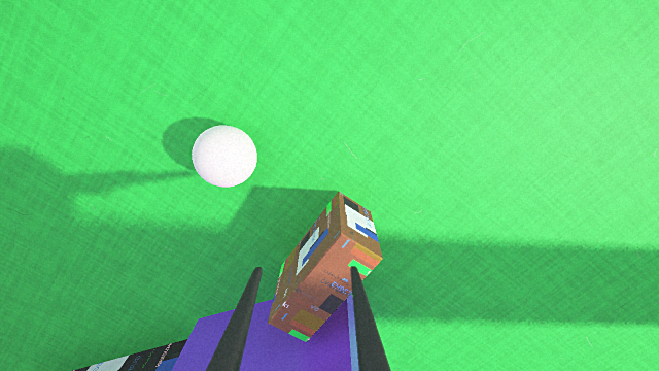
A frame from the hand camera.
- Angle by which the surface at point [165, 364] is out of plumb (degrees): 0
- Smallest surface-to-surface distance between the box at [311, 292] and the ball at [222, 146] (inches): 2.3
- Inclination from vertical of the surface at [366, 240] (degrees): 0
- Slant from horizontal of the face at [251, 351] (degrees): 90
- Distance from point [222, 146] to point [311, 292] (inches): 4.0
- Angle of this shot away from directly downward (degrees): 22
